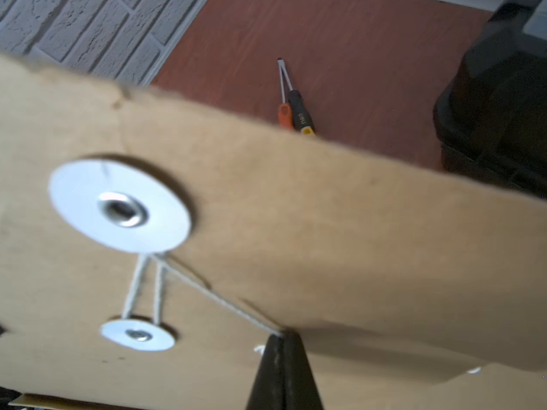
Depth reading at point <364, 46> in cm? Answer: 40.7 cm
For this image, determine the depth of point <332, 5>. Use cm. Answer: 44.9 cm
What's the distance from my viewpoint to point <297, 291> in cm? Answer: 7.3 cm
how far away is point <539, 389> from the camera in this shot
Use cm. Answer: 25.3 cm
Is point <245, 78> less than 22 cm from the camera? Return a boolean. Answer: False
